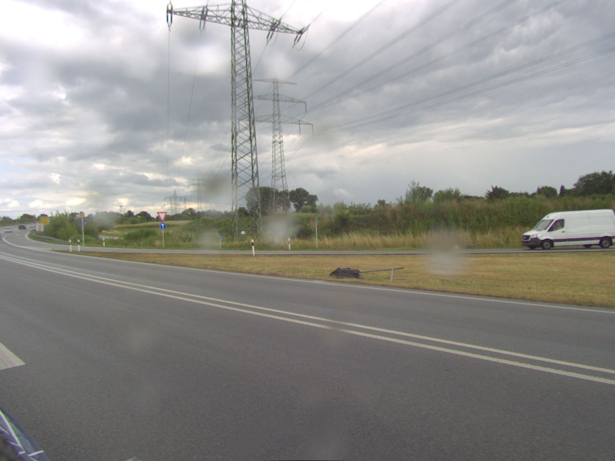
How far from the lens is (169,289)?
36.0ft

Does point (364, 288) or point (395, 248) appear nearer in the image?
point (364, 288)

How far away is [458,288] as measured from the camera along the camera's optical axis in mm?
9955

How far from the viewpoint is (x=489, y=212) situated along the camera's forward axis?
126 ft

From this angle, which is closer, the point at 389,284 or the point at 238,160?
the point at 389,284

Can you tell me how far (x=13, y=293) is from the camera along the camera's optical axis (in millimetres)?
10362

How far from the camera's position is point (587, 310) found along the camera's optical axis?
717cm

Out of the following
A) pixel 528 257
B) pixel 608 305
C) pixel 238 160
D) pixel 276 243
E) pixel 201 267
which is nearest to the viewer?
pixel 608 305

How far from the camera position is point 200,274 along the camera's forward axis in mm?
14935

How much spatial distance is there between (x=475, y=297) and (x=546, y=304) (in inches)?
56.5

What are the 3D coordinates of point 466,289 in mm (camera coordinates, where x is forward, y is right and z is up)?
(10133, 4211, -1521)

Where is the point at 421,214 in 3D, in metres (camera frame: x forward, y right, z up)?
(38.52, 11.42, 1.53)

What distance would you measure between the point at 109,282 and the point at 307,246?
2450 centimetres

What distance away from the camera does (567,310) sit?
7219 mm

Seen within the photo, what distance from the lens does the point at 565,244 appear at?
85.6ft

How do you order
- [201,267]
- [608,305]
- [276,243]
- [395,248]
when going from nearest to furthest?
[608,305], [201,267], [395,248], [276,243]

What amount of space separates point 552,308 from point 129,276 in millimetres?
13571

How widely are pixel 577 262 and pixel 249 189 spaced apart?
114ft

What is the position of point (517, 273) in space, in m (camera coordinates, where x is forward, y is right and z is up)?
(13.21, 7.25, -1.45)

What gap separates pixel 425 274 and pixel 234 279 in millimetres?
6723

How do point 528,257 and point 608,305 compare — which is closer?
point 608,305

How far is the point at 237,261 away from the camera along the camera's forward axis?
22.9 m

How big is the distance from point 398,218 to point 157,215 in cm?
2432
